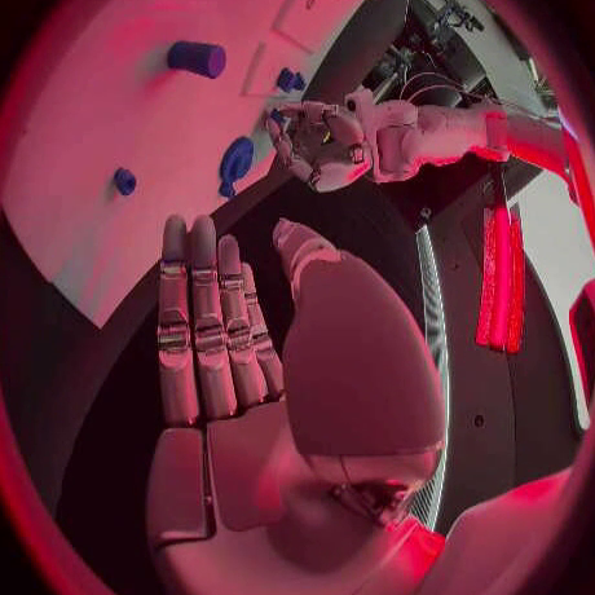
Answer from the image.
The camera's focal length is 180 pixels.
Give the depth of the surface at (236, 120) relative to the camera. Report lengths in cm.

16.2 centimeters

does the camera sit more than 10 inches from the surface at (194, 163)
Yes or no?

no

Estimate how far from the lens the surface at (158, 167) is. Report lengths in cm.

11.0 centimeters

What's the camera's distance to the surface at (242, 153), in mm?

208 millimeters

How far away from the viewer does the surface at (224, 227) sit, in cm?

37.1 centimeters

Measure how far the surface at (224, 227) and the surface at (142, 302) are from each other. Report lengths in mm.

223 millimeters

